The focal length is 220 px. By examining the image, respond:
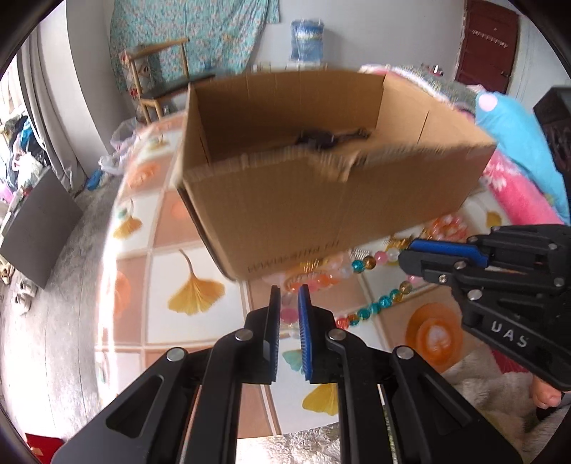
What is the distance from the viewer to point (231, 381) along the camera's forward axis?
0.056 metres

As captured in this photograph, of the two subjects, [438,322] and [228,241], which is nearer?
[228,241]

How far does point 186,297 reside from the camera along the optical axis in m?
0.172

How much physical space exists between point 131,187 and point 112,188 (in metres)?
1.116

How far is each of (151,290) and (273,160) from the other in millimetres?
166

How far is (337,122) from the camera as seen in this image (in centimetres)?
33.0

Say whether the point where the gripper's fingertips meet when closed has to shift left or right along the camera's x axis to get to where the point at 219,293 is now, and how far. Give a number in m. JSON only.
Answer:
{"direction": "left", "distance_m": 0.055}

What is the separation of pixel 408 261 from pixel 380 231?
0.064 m

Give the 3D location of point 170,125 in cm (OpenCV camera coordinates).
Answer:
(-24.9, -24.9, 38.1)

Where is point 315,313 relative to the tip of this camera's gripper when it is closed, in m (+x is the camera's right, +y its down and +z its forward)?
(0.013, -0.003, -0.038)

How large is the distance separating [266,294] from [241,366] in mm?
106

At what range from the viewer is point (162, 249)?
0.658 feet

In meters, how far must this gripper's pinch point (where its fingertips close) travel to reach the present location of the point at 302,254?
0.050

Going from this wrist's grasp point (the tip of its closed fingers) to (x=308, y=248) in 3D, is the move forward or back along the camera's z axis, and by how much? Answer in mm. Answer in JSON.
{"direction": "forward", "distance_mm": 37}

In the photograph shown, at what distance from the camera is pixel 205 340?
151mm

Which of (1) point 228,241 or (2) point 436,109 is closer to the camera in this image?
(1) point 228,241

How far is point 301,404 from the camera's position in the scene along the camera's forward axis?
0.407ft

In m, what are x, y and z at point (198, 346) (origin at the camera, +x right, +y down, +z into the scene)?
(-0.068, 0.082, 0.148)

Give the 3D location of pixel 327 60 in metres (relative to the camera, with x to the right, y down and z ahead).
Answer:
(0.367, -1.579, 1.413)

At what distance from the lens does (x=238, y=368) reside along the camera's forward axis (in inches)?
2.57

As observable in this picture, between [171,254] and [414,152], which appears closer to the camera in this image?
[414,152]

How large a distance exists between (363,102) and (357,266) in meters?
0.289

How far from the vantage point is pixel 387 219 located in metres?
0.173

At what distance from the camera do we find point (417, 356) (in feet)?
0.201

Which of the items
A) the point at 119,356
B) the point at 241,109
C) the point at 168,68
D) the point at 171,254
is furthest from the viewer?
the point at 168,68

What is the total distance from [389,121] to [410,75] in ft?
1.597

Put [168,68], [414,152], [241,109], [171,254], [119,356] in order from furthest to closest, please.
[168,68], [241,109], [171,254], [119,356], [414,152]
